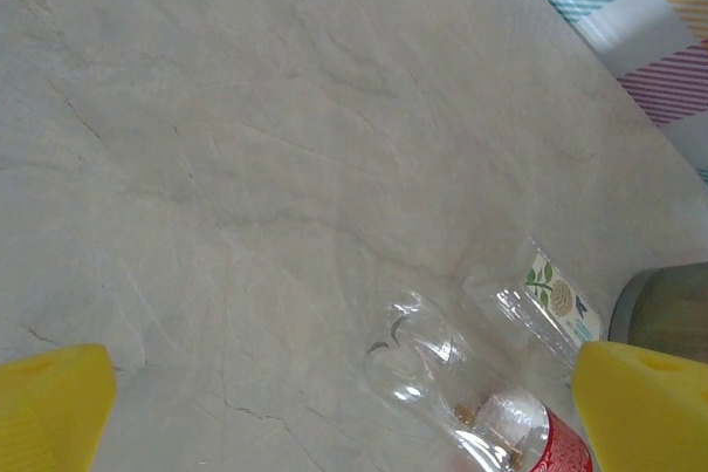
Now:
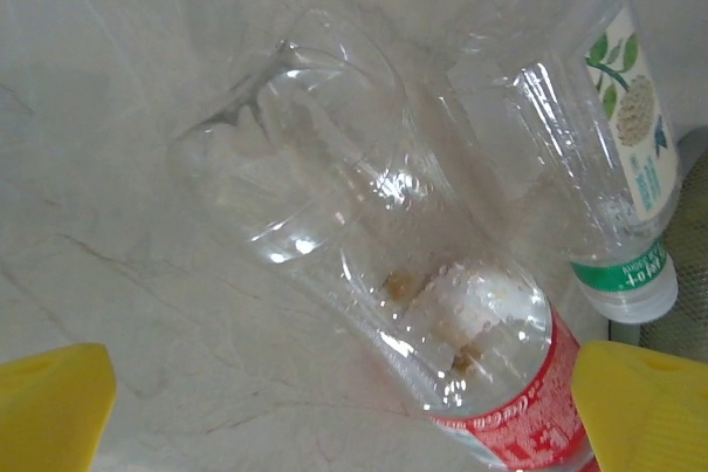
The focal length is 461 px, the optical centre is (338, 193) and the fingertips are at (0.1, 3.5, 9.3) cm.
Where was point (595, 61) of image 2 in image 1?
[531, 282]
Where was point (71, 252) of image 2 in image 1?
[310, 415]
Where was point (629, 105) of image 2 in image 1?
[555, 297]
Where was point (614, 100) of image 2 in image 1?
[546, 297]
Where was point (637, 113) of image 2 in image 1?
[561, 299]
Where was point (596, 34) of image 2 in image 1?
[528, 269]
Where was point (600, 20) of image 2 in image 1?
[528, 262]
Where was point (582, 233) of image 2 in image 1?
[556, 365]
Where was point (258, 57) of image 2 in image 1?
[382, 310]
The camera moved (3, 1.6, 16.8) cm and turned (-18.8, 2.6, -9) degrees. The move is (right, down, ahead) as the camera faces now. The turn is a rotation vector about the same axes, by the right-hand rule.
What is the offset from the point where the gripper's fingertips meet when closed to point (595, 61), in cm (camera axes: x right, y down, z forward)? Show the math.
Same point in image 1: (531, 282)
Lens distortion: small
Corrected for the turn = (531, 282) rotated by (18.8, -2.6, 9) degrees = (500, 156)
Disparity in x = 500 − 595 = -95 px
Pixels from centre = 500 − 338 = 162 px
Depth = (focal length × move right − pixels from centre × move ahead) / disparity = (461 × 3 − 162 × 16.8) / (-95) = (1383 − 2721.6) / (-95) = -1338.6 / (-95) = 14.1 cm
Right of the camera = (x − centre x) × depth / focal length = (595 − 338) × 14.1 / 461 = 7.9 cm
Down from the camera = (y − centre y) × depth / focal length = (61 − 193) × 14.1 / 461 = -4.0 cm
From the fingertips = (right, down, depth) − fingertips = (7.9, -4.0, 14.1) − (0.1, 3.5, 9.3) = (7.8, -7.5, 4.8) cm
Between the fingers? no
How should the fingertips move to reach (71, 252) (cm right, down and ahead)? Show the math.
Same point in image 1: (310, 415)
Lens distortion: small
Corrected for the turn = (310, 415) rotated by (18.8, -2.6, 9) degrees = (272, 242)
Disparity in x = 272 − 71 = 201 px
Pixels from centre = 272 − 338 = -66 px
Depth = (focal length × move right − pixels from centre × move ahead) / disparity = (461 × 3 − (-66) × 16.8) / 201 = (1383 − (-1108.8)) / 201 = 2491.8 / 201 = 12.4 cm
Right of the camera = (x − centre x) × depth / focal length = (71 − 338) × 12.4 / 461 = -7.2 cm
Down from the camera = (y − centre y) × depth / focal length = (252 − 193) × 12.4 / 461 = 1.6 cm
From the fingertips = (right, down, depth) − fingertips = (-7.2, 1.6, 12.4) − (0.1, 3.5, 9.3) = (-7.3, -1.9, 3.1) cm
Between the fingers? no
